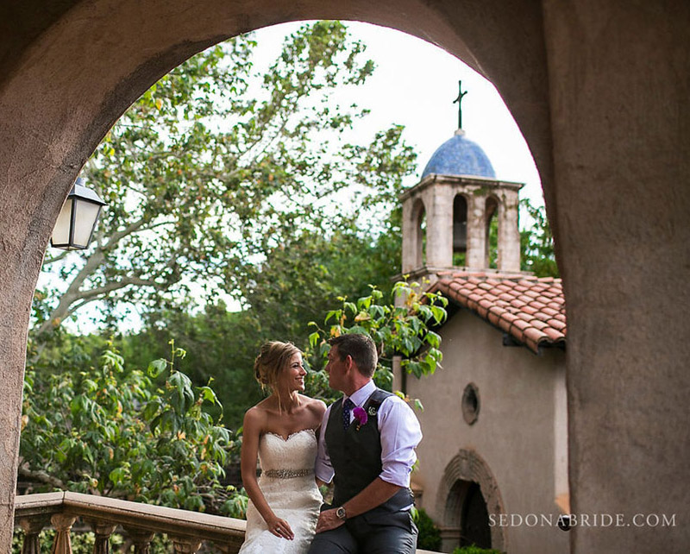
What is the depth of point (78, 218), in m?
3.717
